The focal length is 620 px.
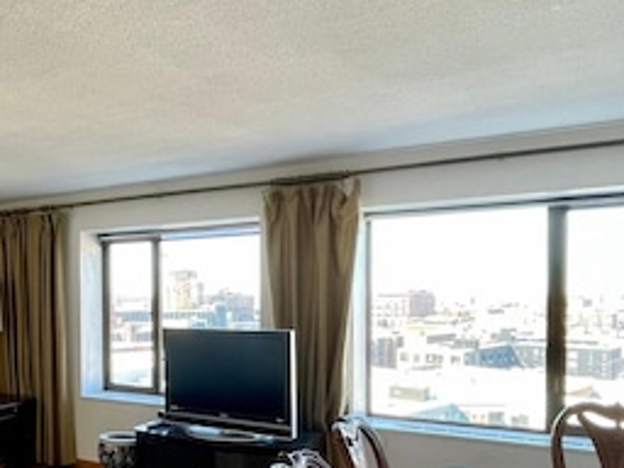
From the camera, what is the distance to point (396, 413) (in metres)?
4.05

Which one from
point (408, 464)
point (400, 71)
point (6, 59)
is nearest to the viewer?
point (6, 59)

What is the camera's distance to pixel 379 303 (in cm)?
418

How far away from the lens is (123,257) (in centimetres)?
508

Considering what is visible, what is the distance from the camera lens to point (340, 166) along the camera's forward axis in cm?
412

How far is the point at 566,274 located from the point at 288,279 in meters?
1.57

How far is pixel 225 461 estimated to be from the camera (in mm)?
3627

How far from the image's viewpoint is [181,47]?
7.11 ft

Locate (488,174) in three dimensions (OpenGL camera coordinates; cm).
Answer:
(92, 29, -380)

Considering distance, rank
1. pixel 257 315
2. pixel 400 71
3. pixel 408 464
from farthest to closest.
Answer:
pixel 257 315
pixel 408 464
pixel 400 71

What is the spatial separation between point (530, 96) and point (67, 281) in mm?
3585

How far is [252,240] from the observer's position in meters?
4.54

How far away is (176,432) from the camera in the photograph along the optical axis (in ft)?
12.4

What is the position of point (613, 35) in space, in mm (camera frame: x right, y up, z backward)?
(942, 621, -2402)

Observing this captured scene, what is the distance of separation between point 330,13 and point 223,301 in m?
2.96

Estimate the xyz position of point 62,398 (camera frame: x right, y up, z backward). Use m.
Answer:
(-2.08, -1.36, -4.70)

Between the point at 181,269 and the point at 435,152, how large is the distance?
82.9 inches

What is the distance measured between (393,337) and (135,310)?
217 cm

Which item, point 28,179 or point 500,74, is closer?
point 500,74

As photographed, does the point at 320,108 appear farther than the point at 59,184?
No

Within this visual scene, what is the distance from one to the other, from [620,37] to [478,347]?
2.05m

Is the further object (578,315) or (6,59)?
(578,315)

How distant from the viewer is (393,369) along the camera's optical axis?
411 centimetres
